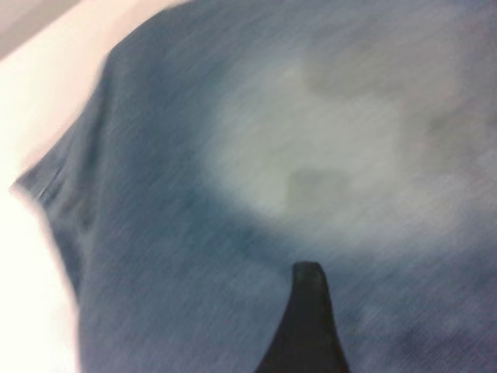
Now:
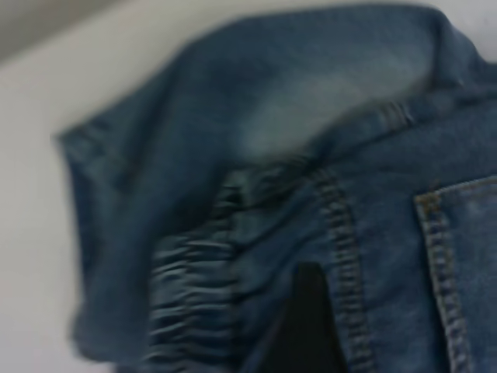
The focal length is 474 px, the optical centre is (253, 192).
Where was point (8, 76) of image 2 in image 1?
out of view
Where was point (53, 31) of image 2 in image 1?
[28, 27]
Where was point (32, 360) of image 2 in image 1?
out of view
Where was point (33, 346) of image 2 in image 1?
out of view
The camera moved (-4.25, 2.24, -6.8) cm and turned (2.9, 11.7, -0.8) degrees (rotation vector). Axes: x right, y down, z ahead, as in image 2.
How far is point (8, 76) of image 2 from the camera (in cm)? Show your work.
Match in image 1: out of view, so can't triangulate
Estimated depth ≈ 29.6 cm
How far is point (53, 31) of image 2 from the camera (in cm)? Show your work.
Match in image 1: (28, 27)
Lens distortion: small
With the camera's turn undone = (28, 27) rotated by (-2.9, -11.7, 0.8) degrees = (-97, 30)
Parallax in x = -97 - 53 = -150 px
Pixels from centre = -97 - 253 = -350 px
Depth = (focal length * move right - pixels from centre * move ahead) / parallax = (474 * (-4.25) - (-350) * (-6.8)) / (-150) = (-2014.5 - 2380) / (-150) = -4394.5 / (-150) = 29.3 cm
